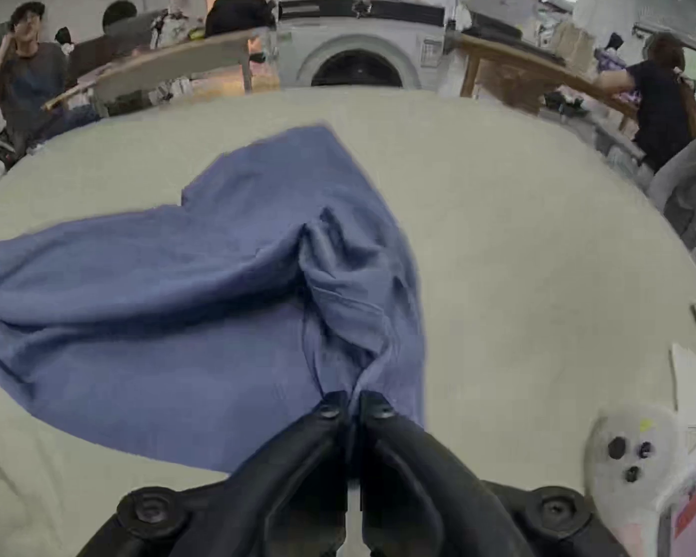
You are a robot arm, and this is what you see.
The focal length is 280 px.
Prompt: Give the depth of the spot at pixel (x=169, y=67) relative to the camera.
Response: That's 69.6 cm.

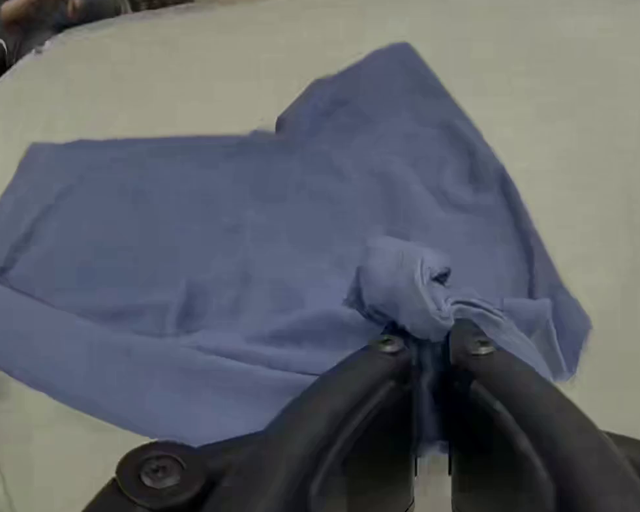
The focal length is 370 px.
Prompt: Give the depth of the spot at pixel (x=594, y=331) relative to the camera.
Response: That's 19.5 cm.

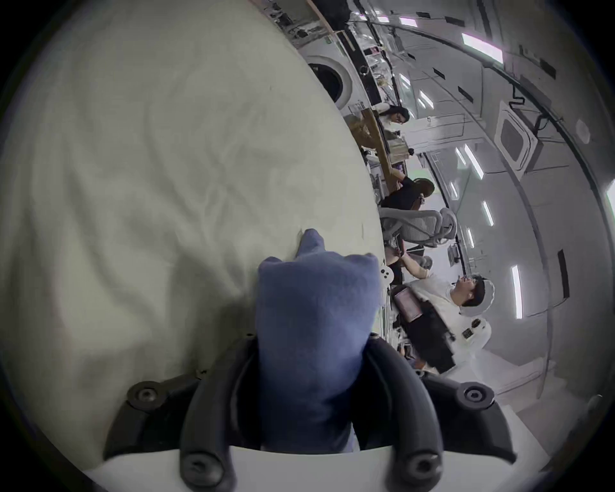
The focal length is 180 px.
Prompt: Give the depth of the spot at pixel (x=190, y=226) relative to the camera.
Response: That's 8.7 cm.

